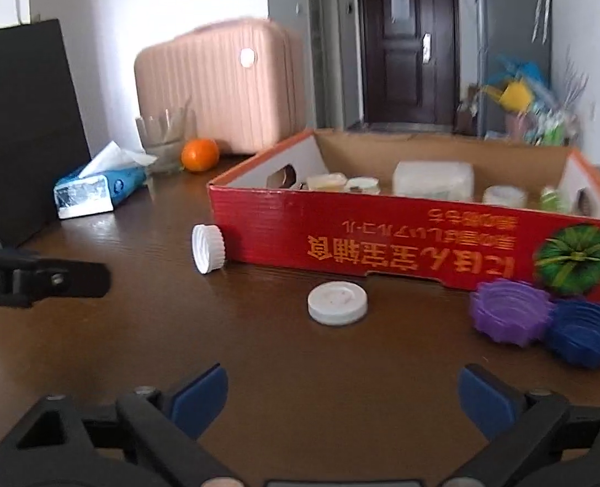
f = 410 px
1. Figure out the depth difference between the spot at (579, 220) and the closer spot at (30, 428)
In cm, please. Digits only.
15
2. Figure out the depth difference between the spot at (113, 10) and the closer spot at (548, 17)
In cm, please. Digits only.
74
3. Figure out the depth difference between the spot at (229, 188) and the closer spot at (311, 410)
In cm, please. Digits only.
12
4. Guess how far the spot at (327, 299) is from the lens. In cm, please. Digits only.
28
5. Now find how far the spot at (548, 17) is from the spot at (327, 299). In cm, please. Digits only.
307
